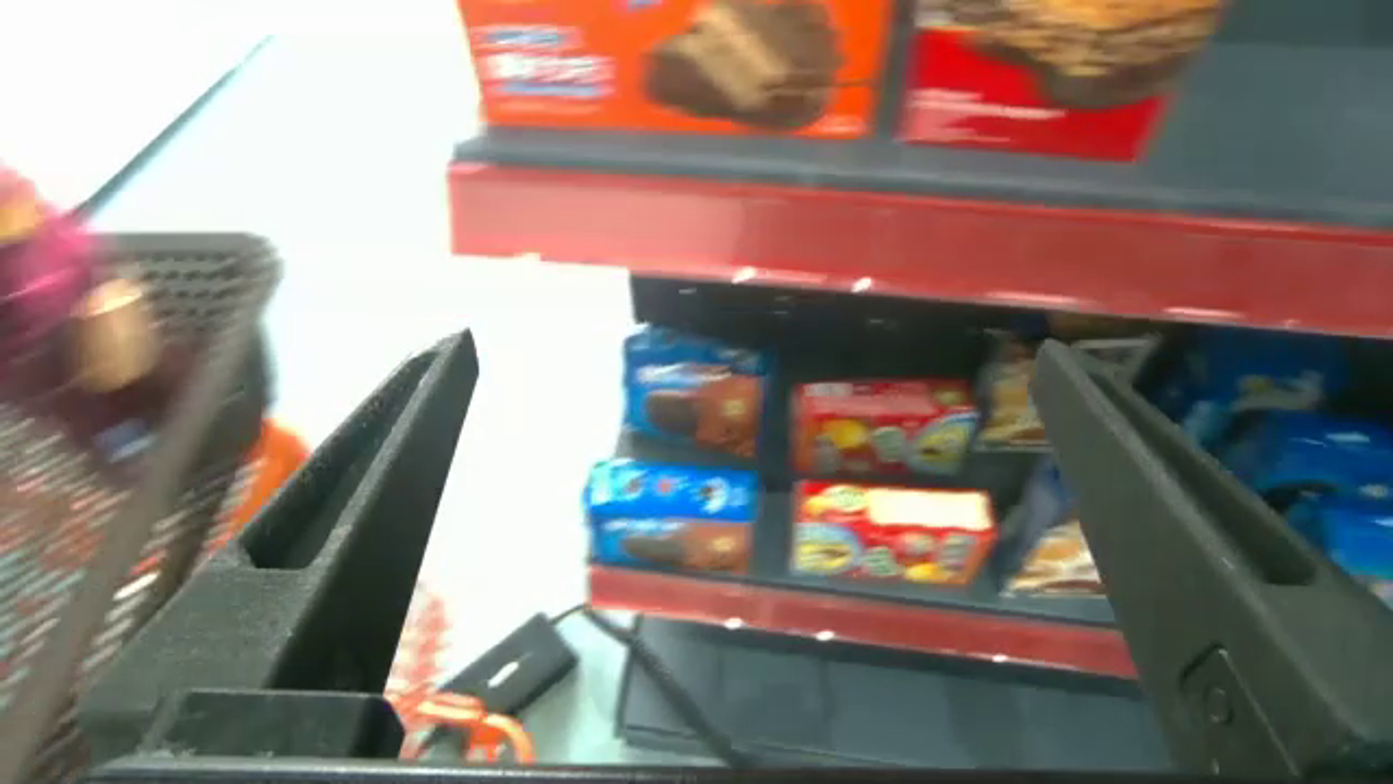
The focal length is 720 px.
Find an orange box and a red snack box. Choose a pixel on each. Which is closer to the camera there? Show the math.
Orange box: at (708, 66), depth ≈ 27.4 cm
Red snack box: at (873, 532), depth ≈ 55.3 cm
Comparison: 27.4 < 55.3
Answer: orange box
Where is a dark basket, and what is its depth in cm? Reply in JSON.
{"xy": [114, 584], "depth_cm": 23.9}
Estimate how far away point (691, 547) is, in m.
0.566
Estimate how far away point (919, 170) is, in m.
0.278
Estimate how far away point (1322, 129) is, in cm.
29.8
